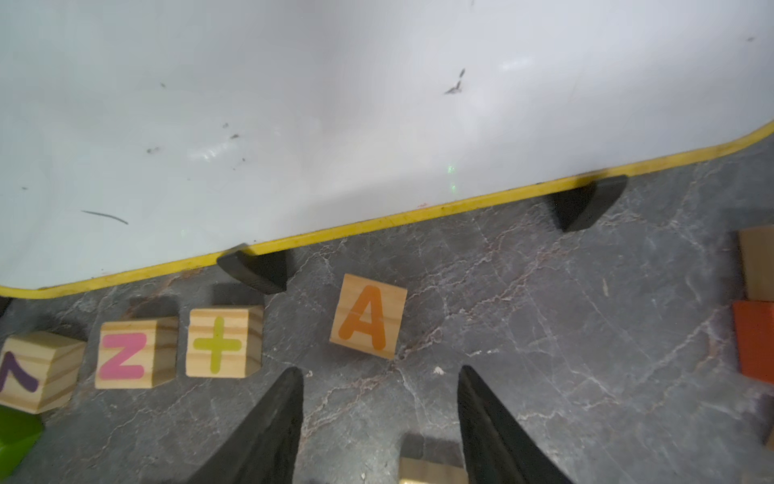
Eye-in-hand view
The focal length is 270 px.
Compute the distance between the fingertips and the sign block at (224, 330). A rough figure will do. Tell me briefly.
Something like 83 mm.

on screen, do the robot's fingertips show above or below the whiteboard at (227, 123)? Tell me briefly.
In the picture, the robot's fingertips are below the whiteboard at (227, 123).

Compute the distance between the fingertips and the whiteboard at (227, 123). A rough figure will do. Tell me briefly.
Something like 100 mm.

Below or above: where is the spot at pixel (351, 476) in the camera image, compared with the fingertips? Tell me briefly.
In the camera image, the spot at pixel (351, 476) is below the fingertips.

